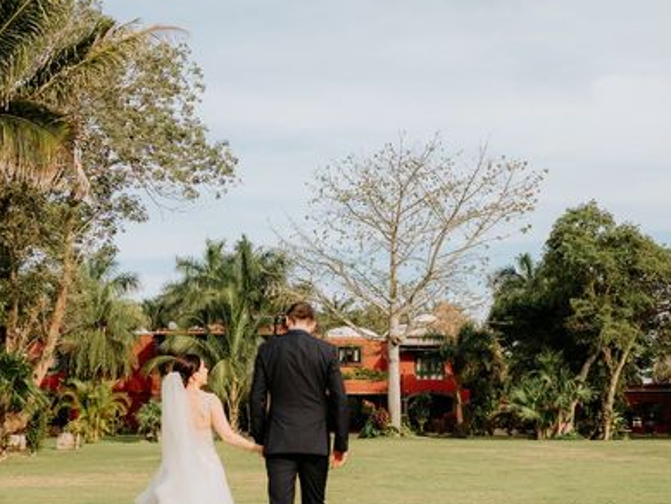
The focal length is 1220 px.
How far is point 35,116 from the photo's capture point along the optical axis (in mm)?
20315

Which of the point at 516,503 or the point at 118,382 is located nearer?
the point at 516,503

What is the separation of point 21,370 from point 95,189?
15.8 ft

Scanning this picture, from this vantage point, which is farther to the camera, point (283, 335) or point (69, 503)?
point (69, 503)

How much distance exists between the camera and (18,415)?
1222 inches

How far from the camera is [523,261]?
5693 cm

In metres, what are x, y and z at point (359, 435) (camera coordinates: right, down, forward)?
(0.98, 7.52, 50.24)

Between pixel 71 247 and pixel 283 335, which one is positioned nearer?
pixel 283 335

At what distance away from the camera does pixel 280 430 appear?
8406 millimetres

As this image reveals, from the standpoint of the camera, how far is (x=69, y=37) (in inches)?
1086

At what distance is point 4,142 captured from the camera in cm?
2000

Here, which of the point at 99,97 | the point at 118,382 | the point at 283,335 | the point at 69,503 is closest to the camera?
the point at 283,335

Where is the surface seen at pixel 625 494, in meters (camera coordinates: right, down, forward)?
(4.21, 3.52, 17.98)

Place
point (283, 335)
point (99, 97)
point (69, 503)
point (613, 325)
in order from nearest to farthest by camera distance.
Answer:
point (283, 335) → point (69, 503) → point (99, 97) → point (613, 325)

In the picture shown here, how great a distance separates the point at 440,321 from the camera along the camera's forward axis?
50.8m

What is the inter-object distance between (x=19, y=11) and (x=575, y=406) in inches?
1410

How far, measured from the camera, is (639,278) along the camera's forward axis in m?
50.3

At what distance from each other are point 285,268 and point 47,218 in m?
26.9

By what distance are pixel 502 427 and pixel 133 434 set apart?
17.0 metres

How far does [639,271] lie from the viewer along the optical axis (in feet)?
163

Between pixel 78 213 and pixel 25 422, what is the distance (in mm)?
6064

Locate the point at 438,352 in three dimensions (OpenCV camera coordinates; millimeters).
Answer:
(4970, 4855, 59185)

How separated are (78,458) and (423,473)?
36.5ft
